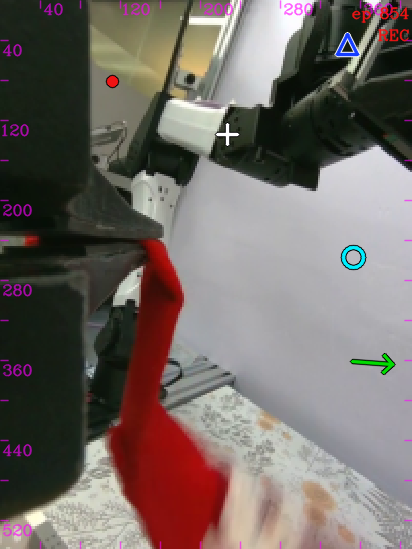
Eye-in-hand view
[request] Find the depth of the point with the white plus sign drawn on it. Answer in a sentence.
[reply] The point with the white plus sign drawn on it sits 35.3 centimeters from the camera.
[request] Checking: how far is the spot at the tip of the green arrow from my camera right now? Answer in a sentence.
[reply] The scene depth at the spot at the tip of the green arrow is 62.6 centimeters.
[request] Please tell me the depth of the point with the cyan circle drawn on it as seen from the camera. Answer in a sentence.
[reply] The photo places the point with the cyan circle drawn on it at a depth of 66.3 centimeters.
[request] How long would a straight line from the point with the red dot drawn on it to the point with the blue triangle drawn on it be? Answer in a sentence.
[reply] The 3D distance between the point with the red dot drawn on it and the point with the blue triangle drawn on it comes to 260.0 centimeters.
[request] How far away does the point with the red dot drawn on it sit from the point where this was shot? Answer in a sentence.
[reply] Relative to the camera, the point with the red dot drawn on it sits at a depth of 245.8 centimeters.
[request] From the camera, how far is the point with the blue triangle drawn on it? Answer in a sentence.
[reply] Relative to the camera, the point with the blue triangle drawn on it sits at a depth of 26.1 centimeters.
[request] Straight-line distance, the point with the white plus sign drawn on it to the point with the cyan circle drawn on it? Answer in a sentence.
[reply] The estimated distance from the point with the cyan circle drawn on it to the point with the white plus sign drawn on it is 40.7 centimeters.
